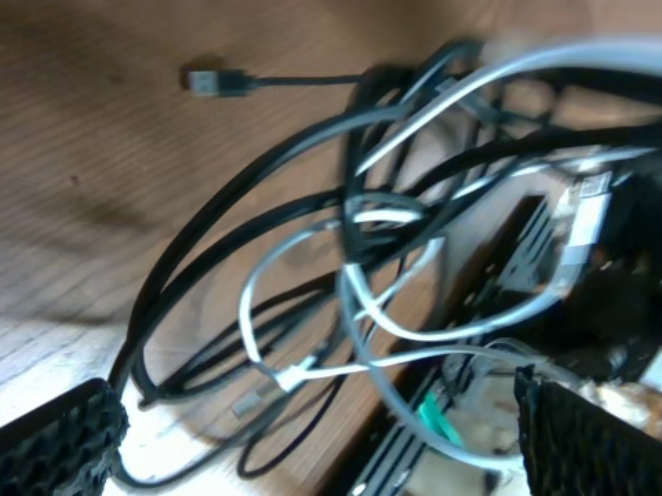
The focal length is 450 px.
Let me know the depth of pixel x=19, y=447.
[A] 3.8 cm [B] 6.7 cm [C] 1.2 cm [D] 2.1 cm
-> [B]
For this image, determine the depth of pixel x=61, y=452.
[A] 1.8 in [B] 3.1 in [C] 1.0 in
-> [B]
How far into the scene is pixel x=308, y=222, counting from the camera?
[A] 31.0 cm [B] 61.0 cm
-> [A]
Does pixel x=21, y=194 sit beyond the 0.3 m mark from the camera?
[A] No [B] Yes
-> [A]
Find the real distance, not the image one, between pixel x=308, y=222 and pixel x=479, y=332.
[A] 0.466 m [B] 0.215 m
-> [B]
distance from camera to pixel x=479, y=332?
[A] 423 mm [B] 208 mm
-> [A]
